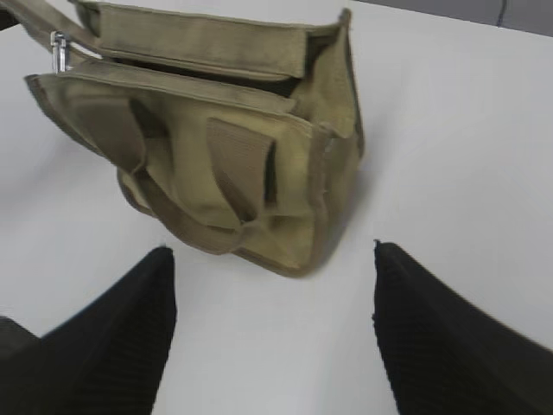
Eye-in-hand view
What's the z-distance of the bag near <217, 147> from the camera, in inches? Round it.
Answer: Approximately 12 in.
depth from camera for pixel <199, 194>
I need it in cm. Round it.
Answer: Close to 35 cm.
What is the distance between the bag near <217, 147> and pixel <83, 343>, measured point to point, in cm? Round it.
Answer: Close to 24 cm.
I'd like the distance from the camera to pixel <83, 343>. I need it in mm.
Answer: I'd say 74 mm.
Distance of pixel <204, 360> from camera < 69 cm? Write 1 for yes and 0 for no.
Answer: 1
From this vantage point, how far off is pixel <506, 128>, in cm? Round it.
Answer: Its depth is about 41 cm.
